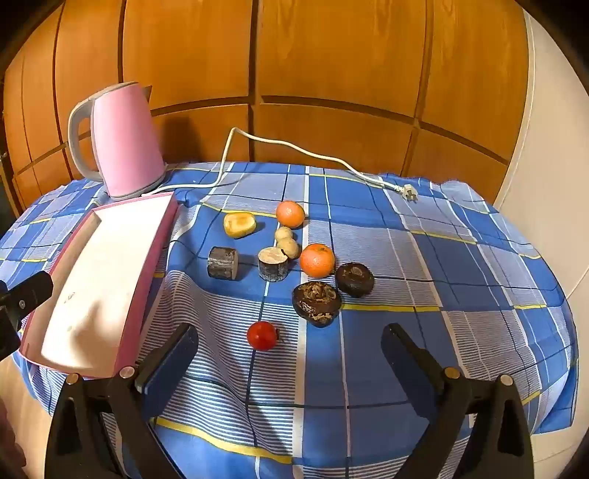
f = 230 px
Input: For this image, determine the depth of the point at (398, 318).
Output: Estimated at 21.9 centimetres.
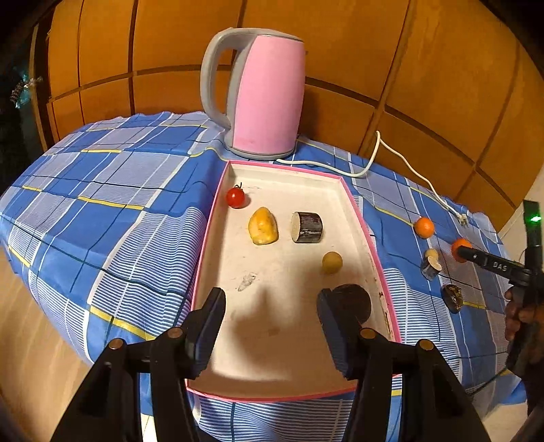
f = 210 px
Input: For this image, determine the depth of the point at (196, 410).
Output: Estimated at 11.3 centimetres.
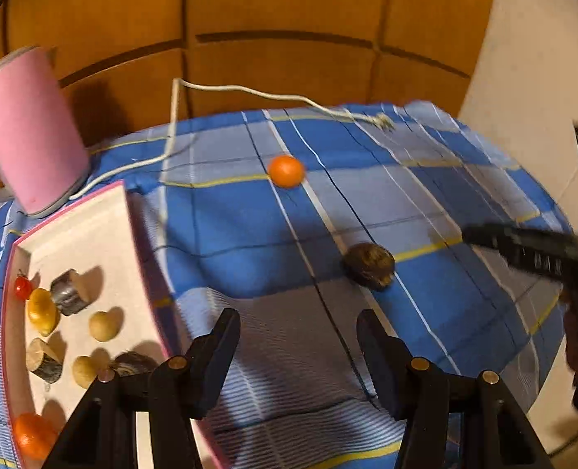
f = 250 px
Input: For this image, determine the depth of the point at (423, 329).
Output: Estimated at 18.3 centimetres.
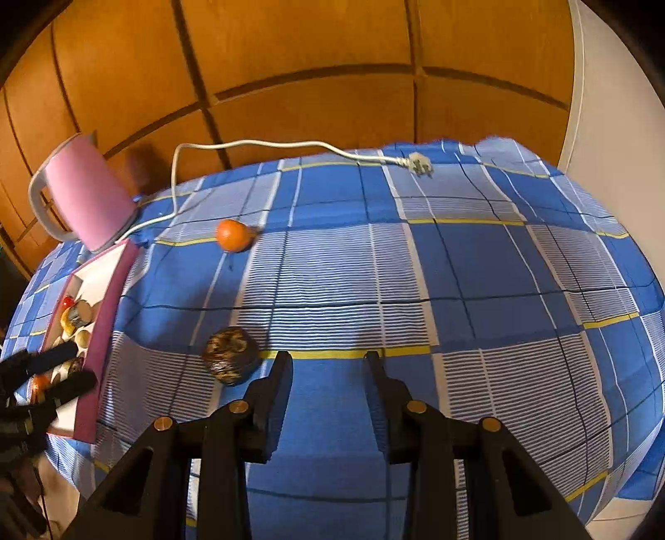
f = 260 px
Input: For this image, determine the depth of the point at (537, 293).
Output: Estimated at 19.2 centimetres.
